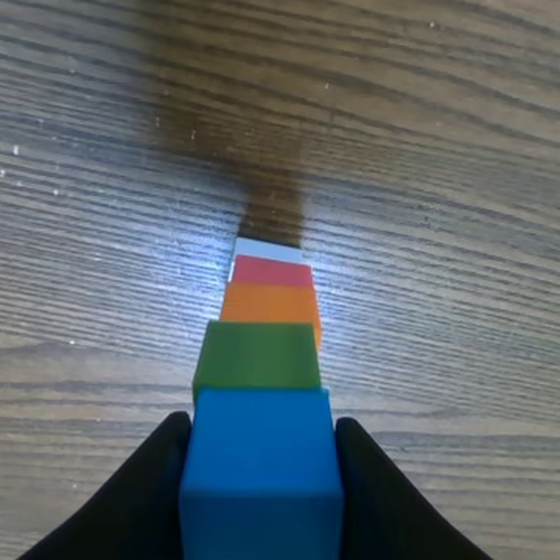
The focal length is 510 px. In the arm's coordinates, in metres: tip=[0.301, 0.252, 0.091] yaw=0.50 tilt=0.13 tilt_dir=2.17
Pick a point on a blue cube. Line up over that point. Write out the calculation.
Blue cube: at (259, 483)
Where the gripper would land: (260, 441)
Error right in the picture ≈ 0.000 m
Error up in the picture ≈ 0.006 m (as if seen from straight overhead; perspective puts the point's pixel below the landing spot)
Picture right, in the arm's axes = (cos(yaw), sin(yaw)) = (cos(0.50), sin(0.50)) = (0.878, 0.479)
Picture up, in the arm's axes = (-sin(yaw), cos(yaw)) = (-0.479, 0.878)
Move = error right × picture right + error up × picture up = 0.000 × (0.878, 0.479) + 0.006 × (-0.479, 0.878) = (-0.003, 0.005) m
Target = tip + move = (0.301, 0.252) + (-0.003, 0.005) = (0.298, 0.257) m
Distance to move = √((-0.003)² + 0.005²) = 0.006 m
Lined up before the move (within 0.02 m)? 0.006 < 0.02, so yes
